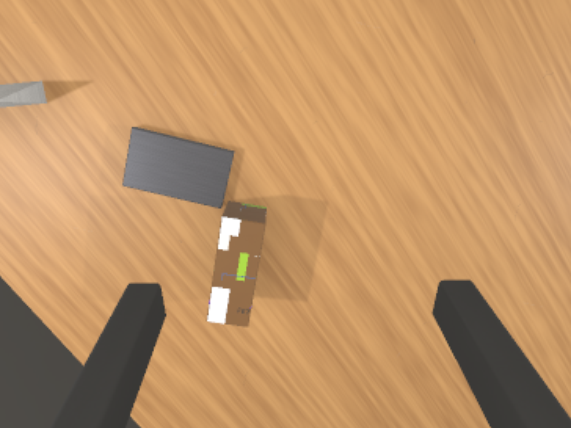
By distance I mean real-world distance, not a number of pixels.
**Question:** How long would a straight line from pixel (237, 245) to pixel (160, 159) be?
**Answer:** around 10.0 cm

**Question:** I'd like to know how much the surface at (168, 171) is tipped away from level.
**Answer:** around 0°

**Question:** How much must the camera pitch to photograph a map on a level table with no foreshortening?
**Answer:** around 16°

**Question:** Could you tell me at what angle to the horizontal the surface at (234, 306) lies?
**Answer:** around 0°

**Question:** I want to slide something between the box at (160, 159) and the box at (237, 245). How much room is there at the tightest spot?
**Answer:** around 0.4 cm

